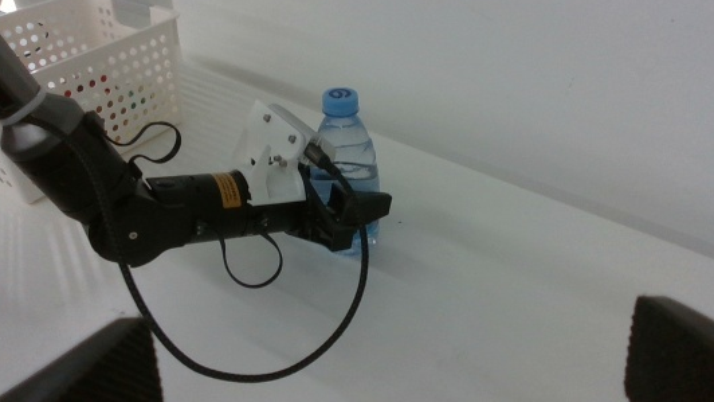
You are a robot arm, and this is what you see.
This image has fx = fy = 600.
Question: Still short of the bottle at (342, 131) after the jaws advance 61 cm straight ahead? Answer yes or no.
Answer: no

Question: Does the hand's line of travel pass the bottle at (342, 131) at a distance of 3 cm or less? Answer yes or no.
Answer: no

